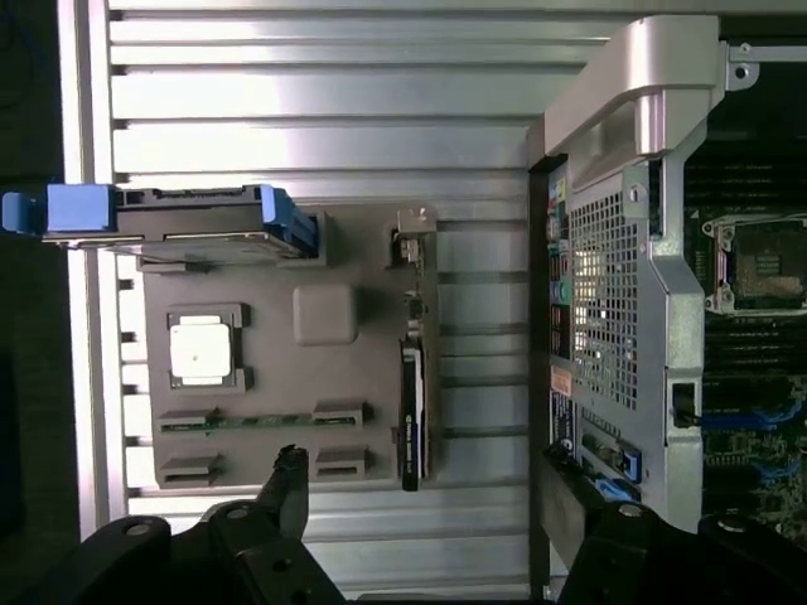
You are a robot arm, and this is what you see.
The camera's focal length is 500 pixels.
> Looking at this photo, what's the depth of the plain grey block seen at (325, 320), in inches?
Around 9.1in.
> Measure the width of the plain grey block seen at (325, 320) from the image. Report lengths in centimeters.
My estimate is 2.9cm.
